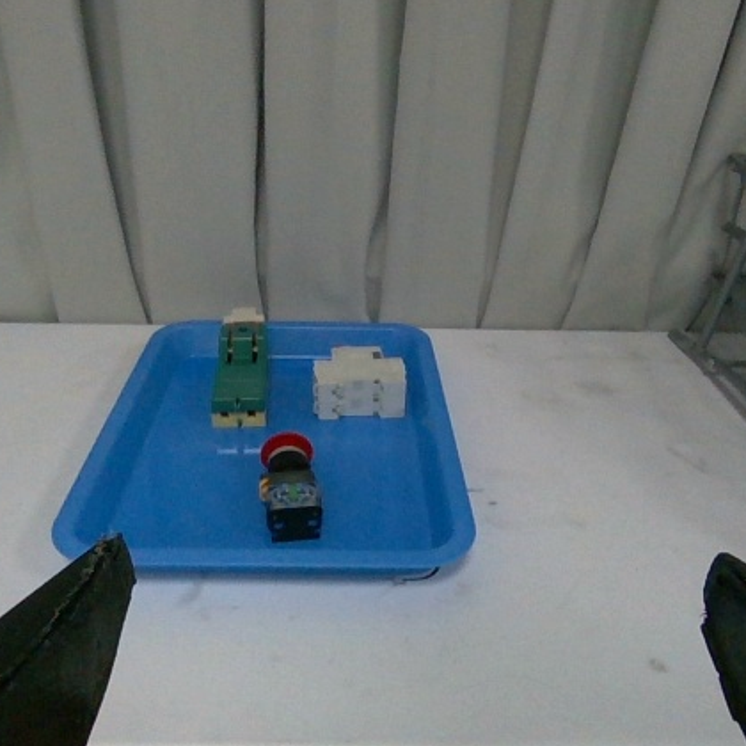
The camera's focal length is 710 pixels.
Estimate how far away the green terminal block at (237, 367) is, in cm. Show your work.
True size ≈ 4.2 cm
Opposite edges: (217, 367), (267, 367)
Size in pixels = 267 − 217 = 50 px
Distance = focal length × true size / size in pixels = 710 × 4.2 / 50 = 59.6 cm
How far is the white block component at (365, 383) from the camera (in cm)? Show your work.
True size ≈ 7.8 cm
Opposite edges: (313, 383), (405, 383)
Size in pixels = 405 − 313 = 92 px
Distance = focal length × true size / size in pixels = 710 × 7.8 / 92 = 60.2 cm
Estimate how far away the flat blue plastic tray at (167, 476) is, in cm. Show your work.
True size ≈ 26.3 cm
Opposite edges: (95, 443), (458, 454)
Size in pixels = √((458 − 95)² + (454 − 443)²) = 363 px
Distance = focal length × true size / size in pixels = 710 × 26.3 / 363 = 51.4 cm
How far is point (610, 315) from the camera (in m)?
0.726
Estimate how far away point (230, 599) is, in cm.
43.2
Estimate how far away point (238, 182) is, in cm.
63.9
